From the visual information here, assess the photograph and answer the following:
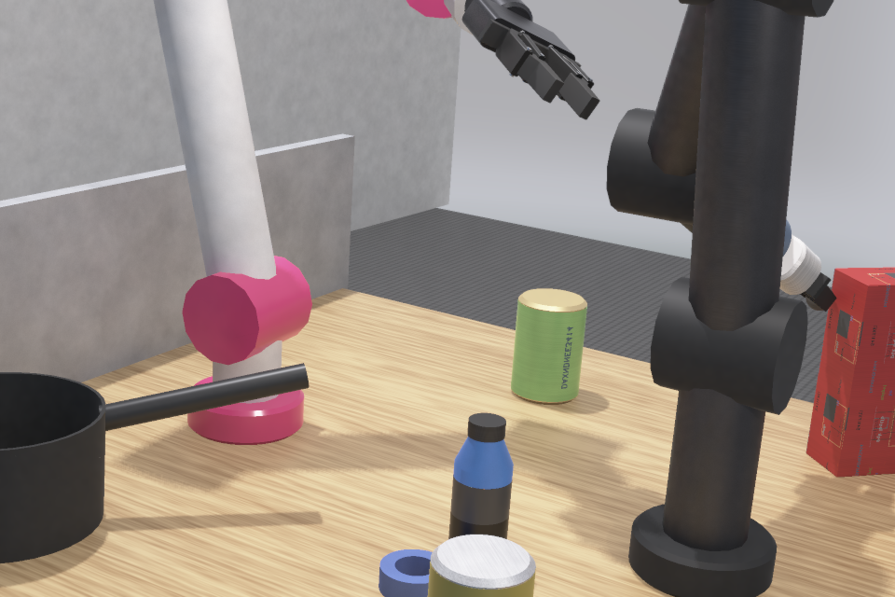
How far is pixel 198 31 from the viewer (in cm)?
121.4

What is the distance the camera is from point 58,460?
3.385 ft

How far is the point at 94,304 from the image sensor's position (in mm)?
1399

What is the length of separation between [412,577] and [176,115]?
50.0 cm

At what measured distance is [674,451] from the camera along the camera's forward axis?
3.477ft

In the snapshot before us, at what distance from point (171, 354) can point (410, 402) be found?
29.0 cm

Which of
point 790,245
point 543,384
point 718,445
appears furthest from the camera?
point 543,384

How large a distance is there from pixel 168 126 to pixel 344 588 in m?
3.941

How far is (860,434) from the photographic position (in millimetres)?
1290

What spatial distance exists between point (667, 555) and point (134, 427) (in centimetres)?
54.4

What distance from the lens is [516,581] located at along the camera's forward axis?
0.813 metres

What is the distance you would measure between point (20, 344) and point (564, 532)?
570 mm

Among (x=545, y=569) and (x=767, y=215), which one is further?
(x=545, y=569)

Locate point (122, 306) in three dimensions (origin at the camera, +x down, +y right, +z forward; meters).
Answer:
(0.008, -0.348, 1.436)

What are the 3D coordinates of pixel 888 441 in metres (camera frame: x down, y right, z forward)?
(0.139, 0.427, 1.302)

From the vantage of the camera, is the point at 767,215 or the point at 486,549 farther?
the point at 767,215

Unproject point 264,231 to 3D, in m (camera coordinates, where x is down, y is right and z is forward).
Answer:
(-0.063, -0.173, 1.268)

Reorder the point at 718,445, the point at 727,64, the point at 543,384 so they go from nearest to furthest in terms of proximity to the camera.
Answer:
the point at 727,64 → the point at 718,445 → the point at 543,384

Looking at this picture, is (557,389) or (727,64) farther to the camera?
(557,389)

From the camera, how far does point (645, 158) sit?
3.574 feet

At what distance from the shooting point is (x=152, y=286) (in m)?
1.470

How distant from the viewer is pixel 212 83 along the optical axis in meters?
1.224

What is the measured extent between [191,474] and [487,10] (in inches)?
19.14
